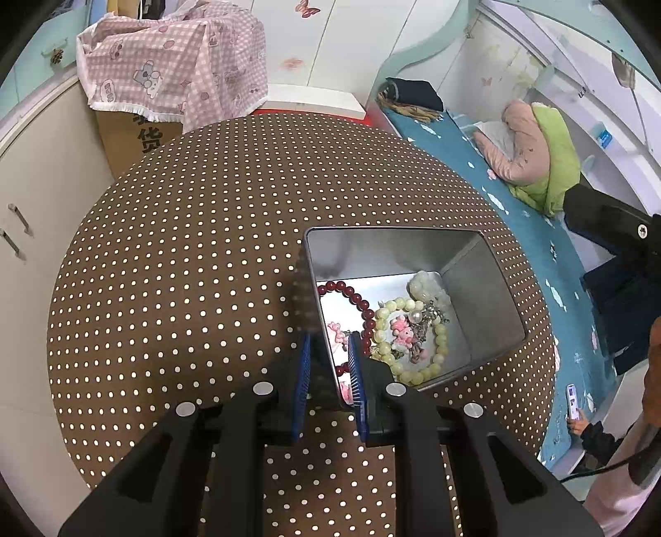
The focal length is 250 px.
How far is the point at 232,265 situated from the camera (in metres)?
0.189

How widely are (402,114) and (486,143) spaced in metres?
0.526

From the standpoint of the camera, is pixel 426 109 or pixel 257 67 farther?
pixel 426 109

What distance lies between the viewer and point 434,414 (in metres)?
0.063

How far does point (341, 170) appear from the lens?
27.9cm

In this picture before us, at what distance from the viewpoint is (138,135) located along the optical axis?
0.583 m

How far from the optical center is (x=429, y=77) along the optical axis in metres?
1.138

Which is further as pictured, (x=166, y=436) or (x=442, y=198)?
(x=442, y=198)

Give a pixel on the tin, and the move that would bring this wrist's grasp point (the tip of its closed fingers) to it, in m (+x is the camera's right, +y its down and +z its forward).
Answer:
(479, 298), offset (0.121, -0.018, 0.053)

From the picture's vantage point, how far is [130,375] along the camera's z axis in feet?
0.414

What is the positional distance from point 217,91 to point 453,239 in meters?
0.776

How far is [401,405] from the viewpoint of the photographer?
0.068 meters

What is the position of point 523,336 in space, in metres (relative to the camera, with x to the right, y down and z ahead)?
(0.137, 0.042, 0.142)

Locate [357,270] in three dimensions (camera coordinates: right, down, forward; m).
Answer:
(0.020, -0.005, 0.193)

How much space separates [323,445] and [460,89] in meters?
1.927

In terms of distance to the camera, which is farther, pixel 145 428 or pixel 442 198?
pixel 442 198

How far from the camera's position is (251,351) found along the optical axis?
16.1 centimetres

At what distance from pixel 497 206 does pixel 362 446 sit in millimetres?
1150
